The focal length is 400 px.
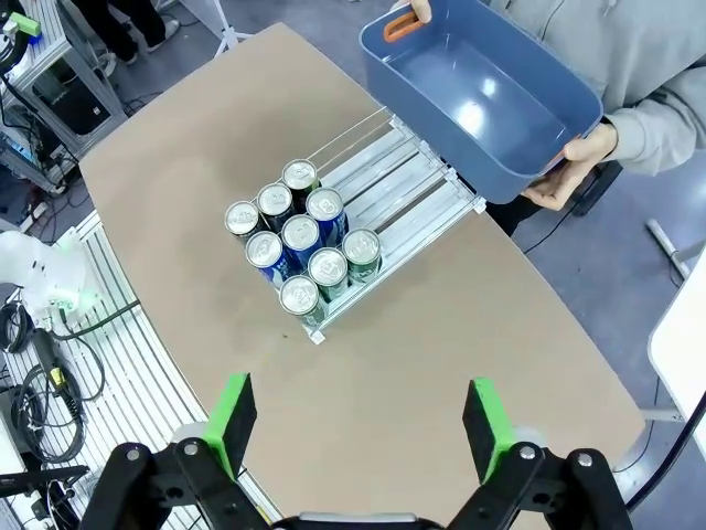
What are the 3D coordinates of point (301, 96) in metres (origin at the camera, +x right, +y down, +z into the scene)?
(-0.104, -0.365, 0.754)

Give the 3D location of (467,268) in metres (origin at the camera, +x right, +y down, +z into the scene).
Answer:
(0.194, -0.010, 0.653)

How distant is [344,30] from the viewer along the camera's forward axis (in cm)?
186.4

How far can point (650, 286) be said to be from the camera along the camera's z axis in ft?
5.01

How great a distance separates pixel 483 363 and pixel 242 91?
2.355ft

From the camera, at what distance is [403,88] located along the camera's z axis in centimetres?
42.8

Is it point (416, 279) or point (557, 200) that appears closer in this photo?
point (557, 200)

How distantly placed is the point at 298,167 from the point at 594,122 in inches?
16.53

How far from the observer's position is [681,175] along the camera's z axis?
1646 mm

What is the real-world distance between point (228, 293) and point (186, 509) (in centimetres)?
48.2

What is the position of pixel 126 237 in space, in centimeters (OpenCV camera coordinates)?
(-44.6, -7.3, 69.5)

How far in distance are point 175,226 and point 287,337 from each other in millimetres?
302

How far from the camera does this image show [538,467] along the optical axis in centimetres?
8.7

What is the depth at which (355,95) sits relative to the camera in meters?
0.75

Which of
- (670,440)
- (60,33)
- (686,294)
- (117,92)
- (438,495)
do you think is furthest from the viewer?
(117,92)

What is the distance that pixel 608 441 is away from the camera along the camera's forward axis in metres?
0.57

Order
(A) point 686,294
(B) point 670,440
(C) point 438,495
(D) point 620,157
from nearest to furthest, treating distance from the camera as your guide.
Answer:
(D) point 620,157 < (C) point 438,495 < (A) point 686,294 < (B) point 670,440

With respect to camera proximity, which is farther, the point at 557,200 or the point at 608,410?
the point at 608,410

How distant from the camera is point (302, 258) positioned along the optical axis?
21.90 inches

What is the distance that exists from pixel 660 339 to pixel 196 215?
36.77 inches

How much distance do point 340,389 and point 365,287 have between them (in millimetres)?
169

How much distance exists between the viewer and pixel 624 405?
0.58 meters
